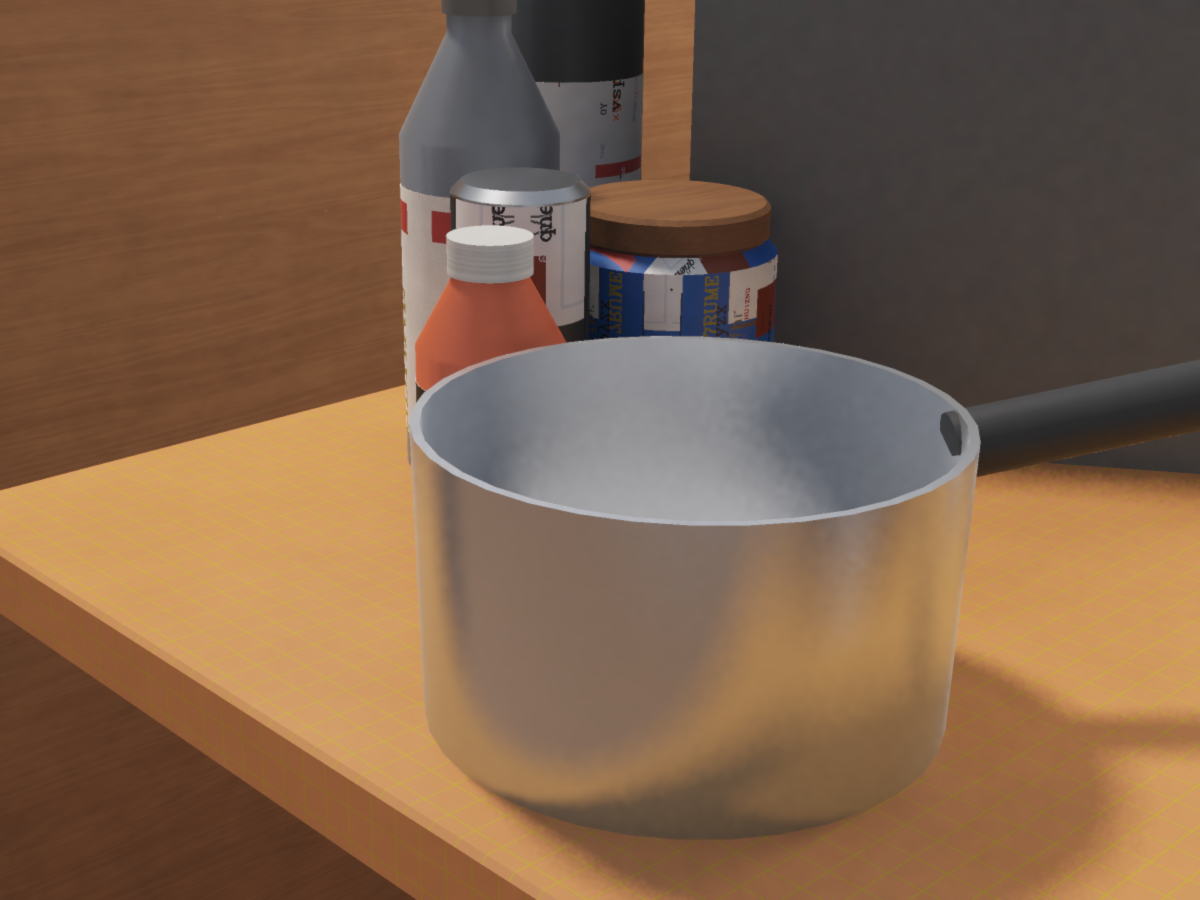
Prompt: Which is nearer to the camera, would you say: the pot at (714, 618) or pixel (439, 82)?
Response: Between the pot at (714, 618) and pixel (439, 82), the one closer to the camera is the pot at (714, 618).

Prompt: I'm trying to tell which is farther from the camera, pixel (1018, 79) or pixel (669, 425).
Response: Looking at pixel (1018, 79) and pixel (669, 425), the one further back is pixel (1018, 79).

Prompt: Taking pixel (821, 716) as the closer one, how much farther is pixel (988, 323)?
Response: From the camera, pixel (988, 323) is more distant than pixel (821, 716) by 27.3cm.

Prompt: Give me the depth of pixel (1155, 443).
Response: From the viewpoint of this photo, pixel (1155, 443) is 76.1cm away.

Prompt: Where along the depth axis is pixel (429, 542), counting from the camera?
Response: Pixel (429, 542) appears at a camera distance of 51.1cm.

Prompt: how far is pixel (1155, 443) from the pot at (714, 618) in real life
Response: As the crow flies, the pot at (714, 618) to pixel (1155, 443) is 36.6cm.

